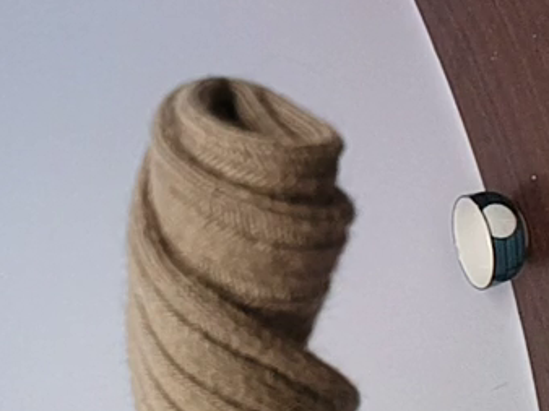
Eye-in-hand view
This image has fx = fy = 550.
Say the depth of the surface at column 93, row 255. Answer in inches. Format: JSON
=> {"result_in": 28.6}
What is the Euclidean distance between the surface at column 60, row 8 and the surface at column 307, row 62? Answer in inches. Format: JSON
=> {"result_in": 17.0}
What's the front-to-back distance from the surface at column 522, row 241 to the surface at column 307, row 62, relative to the camera? Answer in inches. Format: JSON
=> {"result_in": 8.5}
farther from camera: the surface at column 41, row 356 or the surface at column 548, row 328? Format: JSON
=> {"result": "surface at column 41, row 356"}
What's the length of the vector from the surface at column 522, row 241 to the surface at column 548, row 328? Answer in inches. Format: JSON
=> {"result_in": 4.4}
What depth does the camera see the surface at column 60, row 8 at? Answer in inches. Format: JSON
=> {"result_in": 33.0}
Say the depth of the surface at column 293, row 151. Answer in inches. Format: JSON
=> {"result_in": 2.5}
